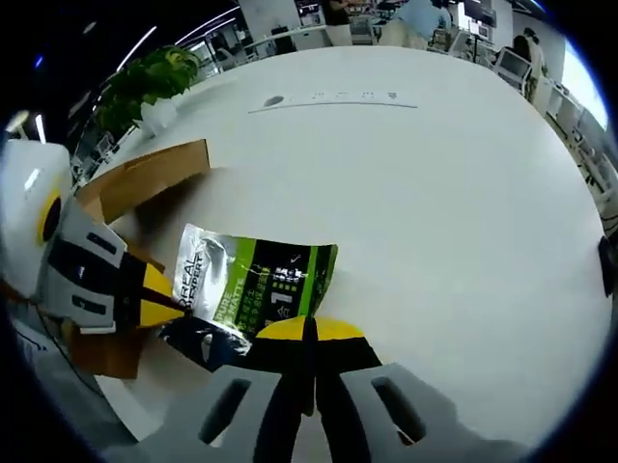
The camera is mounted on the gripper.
Say how much deeper the brown cardboard shoe box at (146, 178) sits than the spot at pixel (409, 301). In centimeters, please. No need to be exact. Digits only. 2
Let me know the depth of the pouch at (249, 289). In centimeters, please. No need to be exact. Digits only. 15
What's the z-distance of the spot at pixel (237, 153) from the camera? In centimeters, please. No need to be exact. Digits only. 25
Of the spot at pixel (356, 88) and the spot at pixel (464, 166), which has the smaller depth? spot at pixel (464, 166)
The spot at pixel (195, 276) vs the spot at pixel (425, 119): is the first one nearer the camera? Yes.
